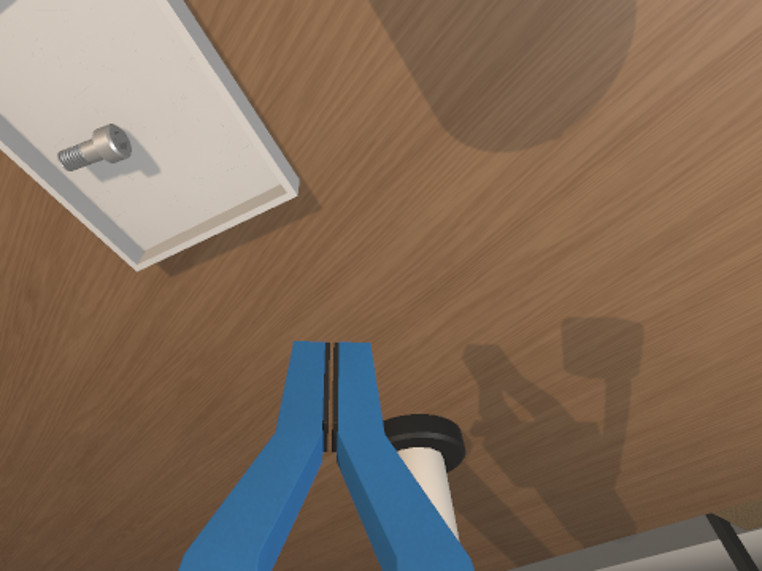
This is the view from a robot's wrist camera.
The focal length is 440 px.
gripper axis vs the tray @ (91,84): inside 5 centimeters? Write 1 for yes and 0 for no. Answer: 0
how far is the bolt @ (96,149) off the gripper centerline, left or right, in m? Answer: 0.106 meters left
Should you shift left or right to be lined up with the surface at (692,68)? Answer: right
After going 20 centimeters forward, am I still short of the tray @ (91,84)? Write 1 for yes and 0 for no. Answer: 0
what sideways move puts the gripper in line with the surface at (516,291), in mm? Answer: 114 millimeters right
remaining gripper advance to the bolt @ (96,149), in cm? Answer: about 10.8 centimeters
